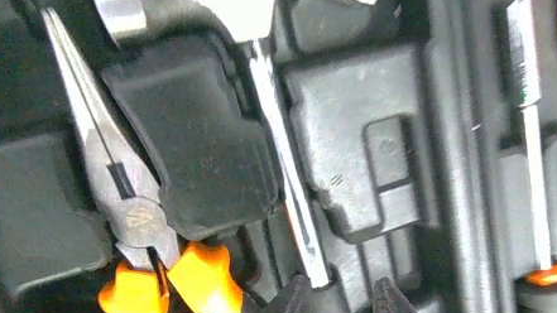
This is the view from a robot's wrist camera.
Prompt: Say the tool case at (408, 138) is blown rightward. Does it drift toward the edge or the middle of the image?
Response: the edge

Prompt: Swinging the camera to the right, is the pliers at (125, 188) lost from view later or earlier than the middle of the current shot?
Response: earlier

